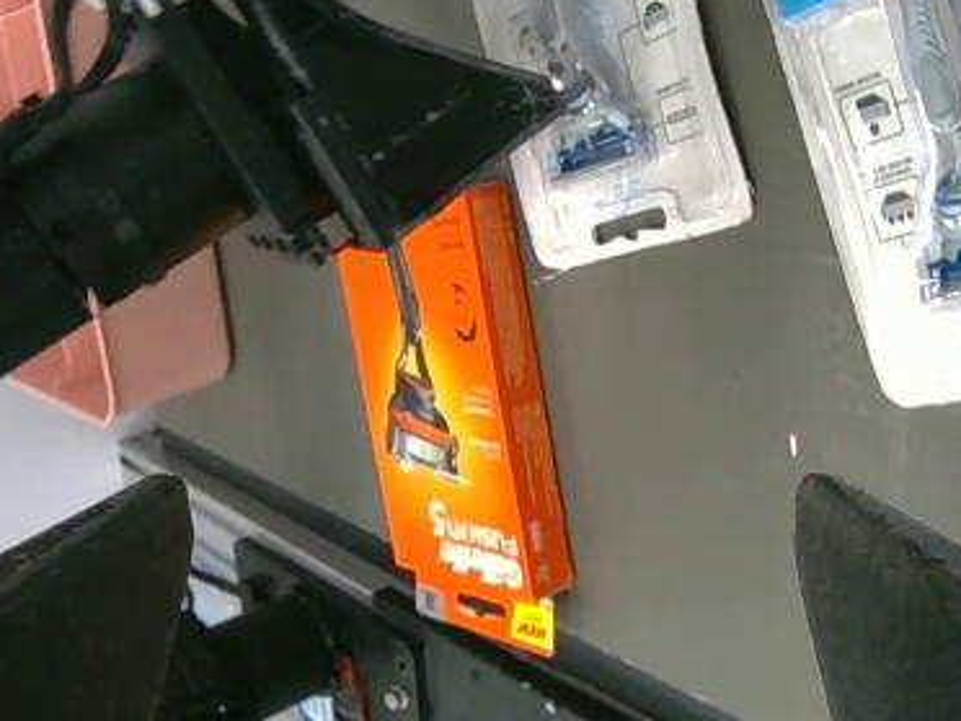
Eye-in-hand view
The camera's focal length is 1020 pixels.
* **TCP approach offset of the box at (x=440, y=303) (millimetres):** 212
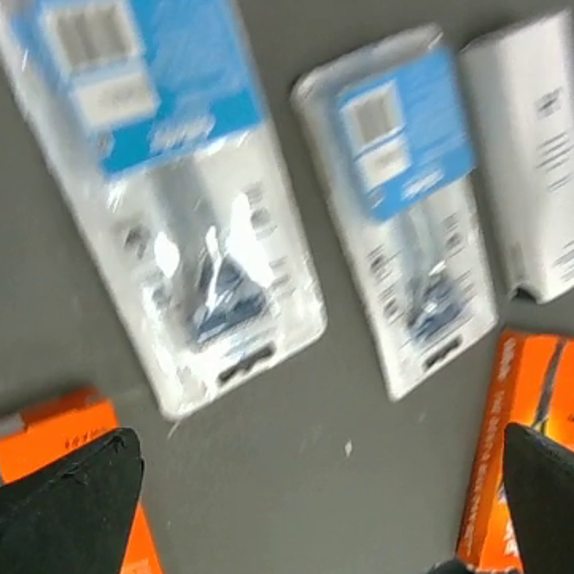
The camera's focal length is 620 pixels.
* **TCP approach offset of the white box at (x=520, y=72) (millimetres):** 276
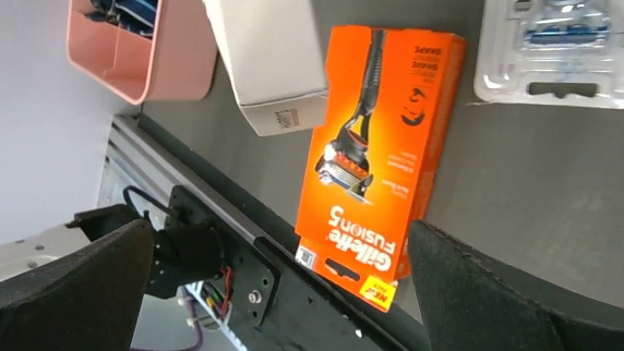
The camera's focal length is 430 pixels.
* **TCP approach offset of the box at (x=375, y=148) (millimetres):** 134
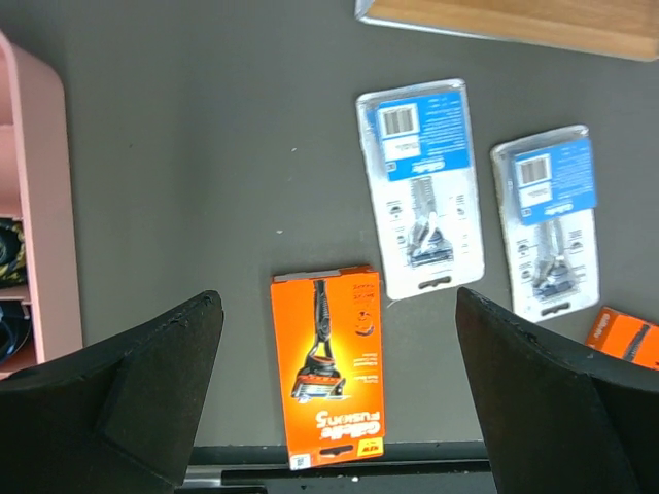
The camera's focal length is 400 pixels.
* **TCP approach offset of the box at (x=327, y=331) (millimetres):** 102
